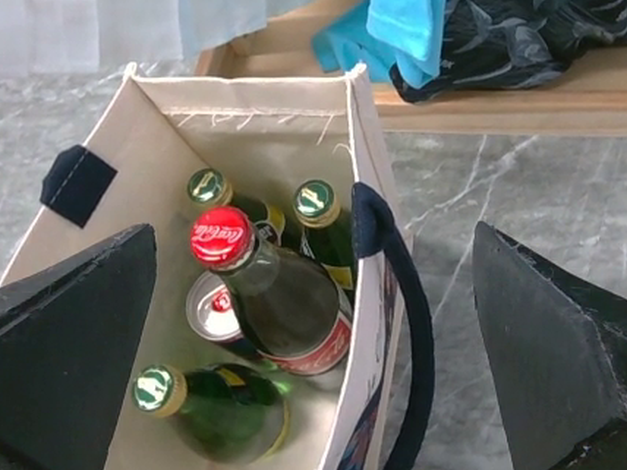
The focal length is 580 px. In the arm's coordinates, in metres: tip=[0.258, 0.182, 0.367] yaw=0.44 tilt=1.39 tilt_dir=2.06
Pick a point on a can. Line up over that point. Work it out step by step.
Can: pixel (210, 312)
Where the gripper would land: (413, 385)
Error right in the picture: about -0.132 m
Error up in the picture: about 0.048 m
Picture right, in the arm's axes = (cos(yaw), sin(yaw)) = (cos(0.44), sin(0.44)) = (0.905, 0.426)
Picture up, in the arm's axes = (-sin(yaw), cos(yaw)) = (-0.426, 0.905)
Move = error right * picture right + error up * picture up = -0.132 * (0.905, 0.426) + 0.048 * (-0.426, 0.905) = (-0.140, -0.013) m
New position = tip + move = (0.258, 0.182) + (-0.140, -0.013) = (0.118, 0.169) m
Length of the move = sqrt((-0.140)^2 + (-0.013)^2) = 0.141 m
Lined up to begin with (within 0.02 m)? 0.141 >= 0.02, so no
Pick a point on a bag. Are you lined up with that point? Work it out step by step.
Bag: pixel (276, 135)
Where the gripper would land: (413, 385)
Error right in the picture: about -0.066 m
Error up in the picture: about 0.133 m
Picture right, in the arm's axes = (cos(yaw), sin(yaw)) = (cos(0.44), sin(0.44)) = (0.905, 0.426)
Picture up, in the arm's axes = (-sin(yaw), cos(yaw)) = (-0.426, 0.905)
Move = error right * picture right + error up * picture up = -0.066 * (0.905, 0.426) + 0.133 * (-0.426, 0.905) = (-0.116, 0.092) m
New position = tip + move = (0.258, 0.182) + (-0.116, 0.092) = (0.142, 0.274) m
Length of the move = sqrt((-0.116)^2 + 0.092^2) = 0.148 m
Lined up (within 0.02 m)? 0.148 >= 0.02, so no
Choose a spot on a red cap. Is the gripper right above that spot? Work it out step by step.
Red cap: pixel (223, 232)
Where the gripper would land: (413, 385)
Error right in the picture: about -0.059 m
Error up in the picture: about 0.038 m
Picture right, in the arm's axes = (cos(yaw), sin(yaw)) = (cos(0.44), sin(0.44)) = (0.905, 0.426)
Picture up, in the arm's axes = (-sin(yaw), cos(yaw)) = (-0.426, 0.905)
Move = error right * picture right + error up * picture up = -0.059 * (0.905, 0.426) + 0.038 * (-0.426, 0.905) = (-0.070, 0.009) m
New position = tip + move = (0.258, 0.182) + (-0.070, 0.009) = (0.188, 0.191) m
Length of the move = sqrt((-0.070)^2 + 0.009^2) = 0.071 m
Lined up (within 0.02 m)? 0.071 >= 0.02, so no
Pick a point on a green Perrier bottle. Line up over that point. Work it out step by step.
Green Perrier bottle: pixel (226, 410)
Where the gripper would land: (413, 385)
Error right in the picture: about -0.120 m
Error up in the picture: about -0.012 m
Picture right, in the arm's axes = (cos(yaw), sin(yaw)) = (cos(0.44), sin(0.44)) = (0.905, 0.426)
Picture up, in the arm's axes = (-sin(yaw), cos(yaw)) = (-0.426, 0.905)
Move = error right * picture right + error up * picture up = -0.120 * (0.905, 0.426) + (-0.012) * (-0.426, 0.905) = (-0.103, -0.062) m
New position = tip + move = (0.258, 0.182) + (-0.103, -0.062) = (0.155, 0.120) m
Length of the move = sqrt((-0.103)^2 + (-0.062)^2) = 0.120 m
Lined up to begin with (within 0.02 m)? 0.120 >= 0.02, so no
